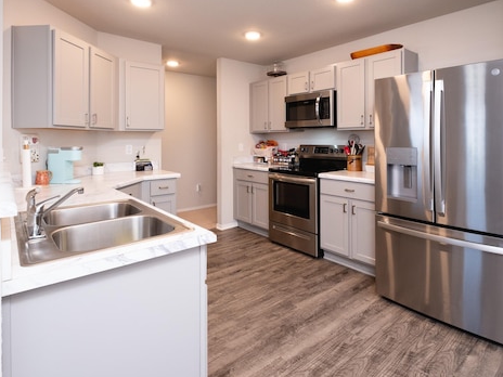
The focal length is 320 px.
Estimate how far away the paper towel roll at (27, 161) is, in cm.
234.2
